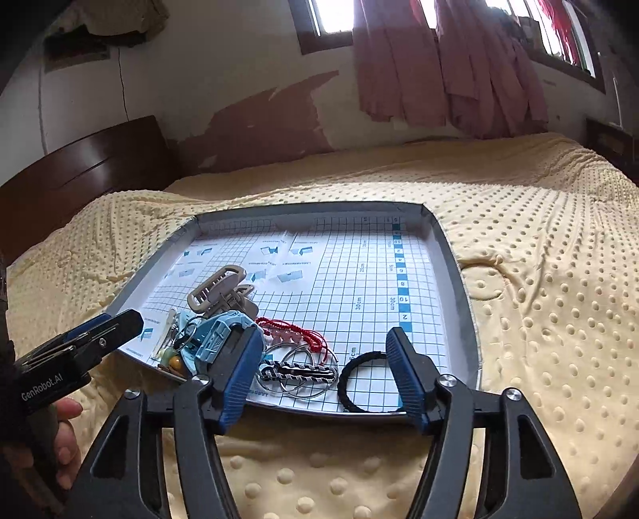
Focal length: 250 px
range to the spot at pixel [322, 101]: 88cm
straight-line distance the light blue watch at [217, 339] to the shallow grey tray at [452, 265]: 19cm
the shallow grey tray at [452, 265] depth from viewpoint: 19cm
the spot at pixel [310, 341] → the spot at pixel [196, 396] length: 12cm
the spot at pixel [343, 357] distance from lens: 17cm
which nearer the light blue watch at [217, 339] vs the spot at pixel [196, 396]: the spot at pixel [196, 396]
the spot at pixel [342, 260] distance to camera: 26cm
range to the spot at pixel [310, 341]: 18cm
